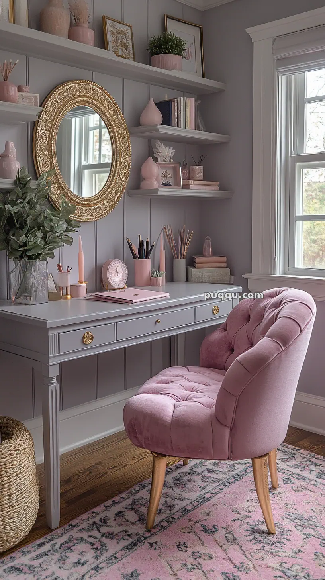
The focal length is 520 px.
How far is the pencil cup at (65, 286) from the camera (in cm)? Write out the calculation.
Endpoints: (64, 272), (65, 299)
Actual size ~ 13.0 cm
Size in the image = sqrt((65 - 64)**2 + (299 - 272)**2) = 27 px
Distance from the camera = focal length * actual size / size in the image = 520 * 13.0 / 27 = 250.4 cm
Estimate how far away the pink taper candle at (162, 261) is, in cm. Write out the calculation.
Endpoints: (162, 230), (162, 285)
Actual size ~ 30.8 cm
Size in the image = 285 - 230 = 55 px
Distance from the camera = focal length * actual size / size in the image = 520 * 30.8 / 55 = 291.2 cm
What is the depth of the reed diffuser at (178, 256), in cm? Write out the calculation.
Endpoints: (169, 225), (181, 282)
Actual size ~ 35.7 cm
Size in the image = sqrt((181 - 169)**2 + (282 - 225)**2) = 58 px
Distance from the camera = focal length * actual size / size in the image = 520 * 35.7 / 58 = 320.1 cm
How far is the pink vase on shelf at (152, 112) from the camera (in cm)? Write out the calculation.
Endpoints: (151, 98), (151, 126)
Actual size ~ 15.1 cm
Size in the image = 126 - 98 = 28 px
Distance from the camera = focal length * actual size / size in the image = 520 * 15.1 / 28 = 280.4 cm
